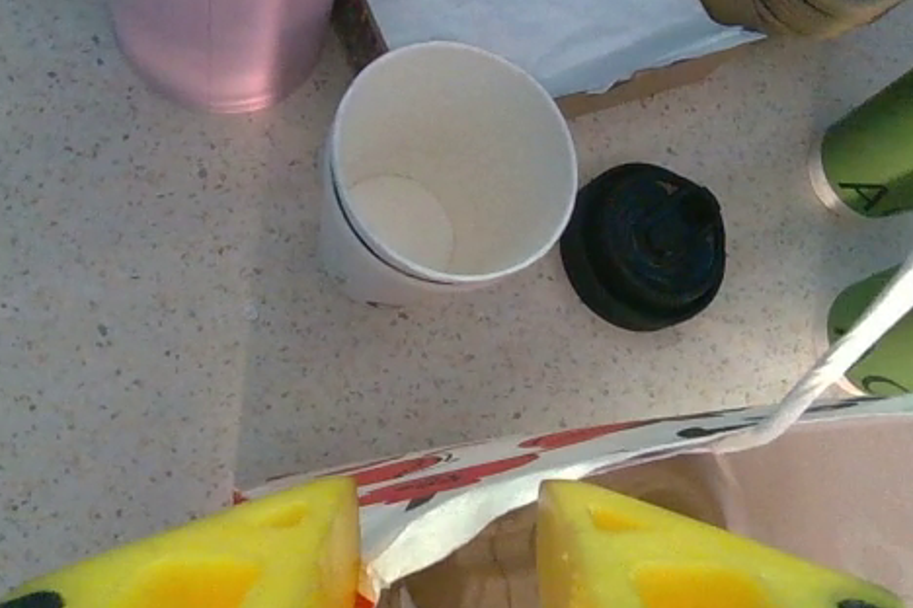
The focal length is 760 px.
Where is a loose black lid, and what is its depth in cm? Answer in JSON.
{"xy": [646, 246], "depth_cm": 38.4}
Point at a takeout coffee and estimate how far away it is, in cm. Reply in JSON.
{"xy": [447, 174], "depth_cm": 34.0}
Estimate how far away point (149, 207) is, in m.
0.352
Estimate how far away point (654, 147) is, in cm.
44.0
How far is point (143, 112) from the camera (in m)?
0.363
